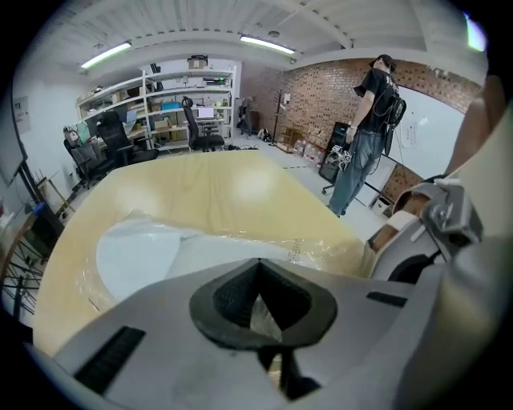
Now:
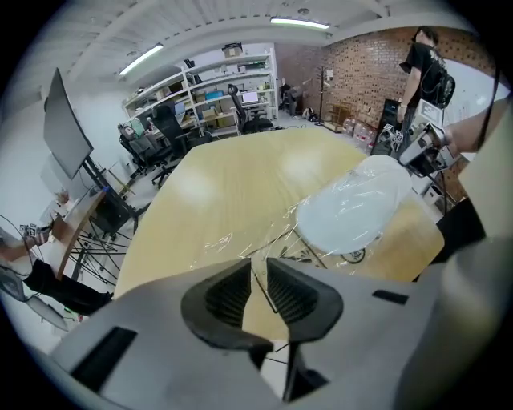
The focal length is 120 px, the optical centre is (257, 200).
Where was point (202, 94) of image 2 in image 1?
[158, 104]
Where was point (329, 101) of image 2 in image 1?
[283, 123]
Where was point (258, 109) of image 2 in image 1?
[213, 125]
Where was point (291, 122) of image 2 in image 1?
[245, 142]
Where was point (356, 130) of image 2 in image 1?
[306, 150]
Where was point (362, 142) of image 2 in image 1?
[311, 162]
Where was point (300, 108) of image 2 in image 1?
[256, 128]
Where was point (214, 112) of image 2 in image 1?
[167, 124]
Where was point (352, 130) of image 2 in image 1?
[302, 150]
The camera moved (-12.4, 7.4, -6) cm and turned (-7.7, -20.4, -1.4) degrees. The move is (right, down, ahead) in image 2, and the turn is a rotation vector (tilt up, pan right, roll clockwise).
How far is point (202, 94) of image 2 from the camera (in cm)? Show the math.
In image 1: (158, 104)
Lens distortion: too large to triangulate
Estimated depth ≈ 224.1 cm
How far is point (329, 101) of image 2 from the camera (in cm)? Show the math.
In image 1: (283, 123)
Lens distortion: too large to triangulate
Estimated depth ≈ 260.3 cm
